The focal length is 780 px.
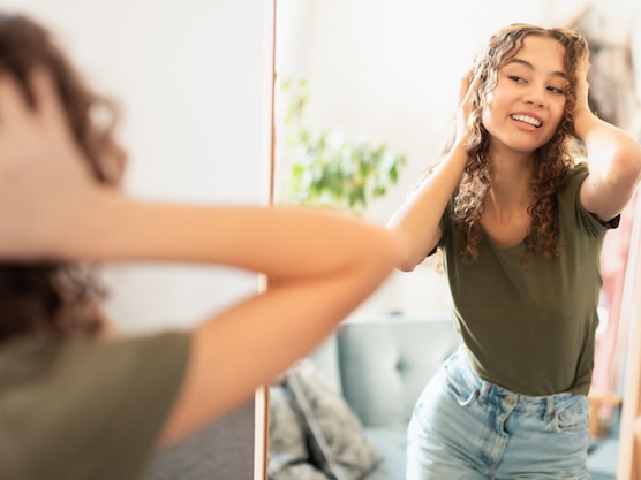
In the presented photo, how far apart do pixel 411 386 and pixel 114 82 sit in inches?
75.9

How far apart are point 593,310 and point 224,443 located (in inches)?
75.7

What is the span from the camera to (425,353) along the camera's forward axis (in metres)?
1.39

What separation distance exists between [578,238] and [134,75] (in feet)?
7.06

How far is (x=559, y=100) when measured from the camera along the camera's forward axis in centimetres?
122

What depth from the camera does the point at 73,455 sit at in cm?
53

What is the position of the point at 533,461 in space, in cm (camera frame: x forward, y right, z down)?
(116, 31, 33)

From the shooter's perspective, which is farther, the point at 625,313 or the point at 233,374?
the point at 625,313

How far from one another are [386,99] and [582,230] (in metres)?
0.45

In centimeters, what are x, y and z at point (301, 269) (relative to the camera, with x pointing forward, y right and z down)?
(62, -2, 2)

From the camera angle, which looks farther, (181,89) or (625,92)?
(181,89)

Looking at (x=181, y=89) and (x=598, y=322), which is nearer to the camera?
(x=598, y=322)

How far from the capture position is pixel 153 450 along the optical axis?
58cm

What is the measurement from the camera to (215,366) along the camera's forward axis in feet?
1.93

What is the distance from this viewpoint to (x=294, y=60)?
1485mm

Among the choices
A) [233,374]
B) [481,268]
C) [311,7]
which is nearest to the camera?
[233,374]

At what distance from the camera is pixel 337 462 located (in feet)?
5.03

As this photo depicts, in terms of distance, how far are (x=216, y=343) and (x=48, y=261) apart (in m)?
0.14

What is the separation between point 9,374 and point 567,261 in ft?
2.92

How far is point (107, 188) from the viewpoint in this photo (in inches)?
23.0

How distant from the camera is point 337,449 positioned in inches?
60.2

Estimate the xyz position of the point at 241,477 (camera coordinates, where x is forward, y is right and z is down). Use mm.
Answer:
(2664, -269, 808)

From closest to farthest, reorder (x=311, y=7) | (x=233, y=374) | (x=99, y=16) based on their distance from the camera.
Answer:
(x=233, y=374)
(x=311, y=7)
(x=99, y=16)
